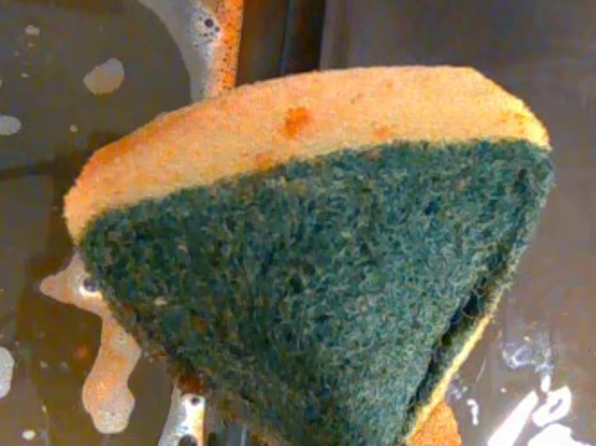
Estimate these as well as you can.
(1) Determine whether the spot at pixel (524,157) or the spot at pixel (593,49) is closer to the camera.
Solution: In the comparison between the spot at pixel (524,157) and the spot at pixel (593,49), the closer to the camera is the spot at pixel (524,157).
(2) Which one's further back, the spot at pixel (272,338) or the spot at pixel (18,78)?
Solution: In terms of distance to the camera, between the spot at pixel (272,338) and the spot at pixel (18,78) the larger belongs to the spot at pixel (18,78).
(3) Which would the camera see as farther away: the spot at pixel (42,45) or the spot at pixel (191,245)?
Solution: When the spot at pixel (42,45) and the spot at pixel (191,245) are compared by camera distance, the farther is the spot at pixel (42,45).
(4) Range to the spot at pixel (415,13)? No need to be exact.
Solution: Measured from the camera, the spot at pixel (415,13) is 201 mm away.
